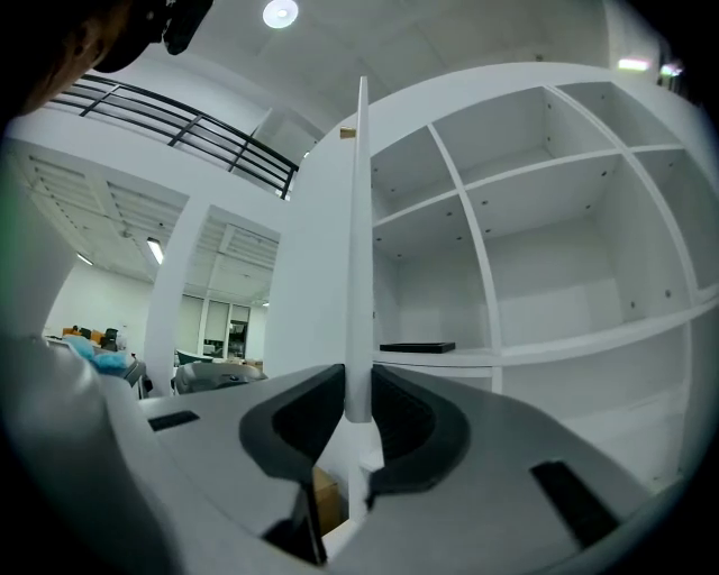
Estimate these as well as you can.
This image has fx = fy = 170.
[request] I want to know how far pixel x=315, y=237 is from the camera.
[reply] 113.8 cm
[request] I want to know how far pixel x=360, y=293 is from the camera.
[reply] 11.5 cm
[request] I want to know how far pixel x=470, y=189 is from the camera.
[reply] 27.5 cm
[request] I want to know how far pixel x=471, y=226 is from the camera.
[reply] 26.1 cm
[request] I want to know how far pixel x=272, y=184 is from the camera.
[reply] 191.4 cm
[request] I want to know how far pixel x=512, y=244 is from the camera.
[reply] 37.4 cm
